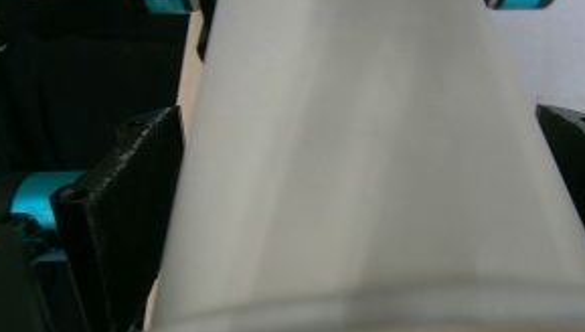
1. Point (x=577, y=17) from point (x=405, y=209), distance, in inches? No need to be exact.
8 inches
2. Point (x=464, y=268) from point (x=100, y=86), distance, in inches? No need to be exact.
16 inches
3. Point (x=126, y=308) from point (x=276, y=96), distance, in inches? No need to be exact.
2 inches
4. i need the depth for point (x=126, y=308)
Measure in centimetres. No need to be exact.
It's roughly 8 centimetres from the lens.
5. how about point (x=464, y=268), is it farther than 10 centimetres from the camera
no
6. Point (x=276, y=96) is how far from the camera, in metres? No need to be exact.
Maybe 0.07 metres.
